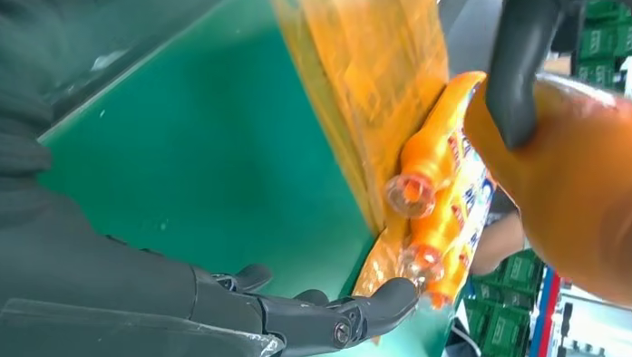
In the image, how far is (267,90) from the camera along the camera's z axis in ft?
1.103

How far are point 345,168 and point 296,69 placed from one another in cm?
12.8

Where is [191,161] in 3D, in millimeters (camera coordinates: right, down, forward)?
(-89, -12, 281)

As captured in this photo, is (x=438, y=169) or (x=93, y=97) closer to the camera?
(x=93, y=97)

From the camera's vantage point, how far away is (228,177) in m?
0.310

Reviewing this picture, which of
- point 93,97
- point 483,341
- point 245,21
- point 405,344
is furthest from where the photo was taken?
point 483,341

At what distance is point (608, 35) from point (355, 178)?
315.0cm

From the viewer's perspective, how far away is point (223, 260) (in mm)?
312

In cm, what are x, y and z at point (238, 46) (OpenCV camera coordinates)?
(-6.0, -10.2, 30.7)

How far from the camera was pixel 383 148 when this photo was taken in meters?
0.492

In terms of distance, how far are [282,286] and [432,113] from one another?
13.47 inches

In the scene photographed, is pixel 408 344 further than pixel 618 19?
No

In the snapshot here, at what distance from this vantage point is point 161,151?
26.1 cm

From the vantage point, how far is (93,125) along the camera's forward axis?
226 mm

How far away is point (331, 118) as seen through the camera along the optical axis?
1.337 ft

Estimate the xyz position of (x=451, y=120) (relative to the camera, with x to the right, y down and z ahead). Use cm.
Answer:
(18.7, -7.9, 54.3)

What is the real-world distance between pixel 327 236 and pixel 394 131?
176 millimetres

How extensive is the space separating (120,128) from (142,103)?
2.2cm

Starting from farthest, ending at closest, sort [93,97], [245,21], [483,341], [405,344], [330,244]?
[483,341] > [405,344] > [330,244] > [245,21] > [93,97]

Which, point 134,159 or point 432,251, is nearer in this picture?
point 134,159

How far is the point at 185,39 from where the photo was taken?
0.886 feet

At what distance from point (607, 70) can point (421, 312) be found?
9.990ft

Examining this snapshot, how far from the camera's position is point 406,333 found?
2.070 feet
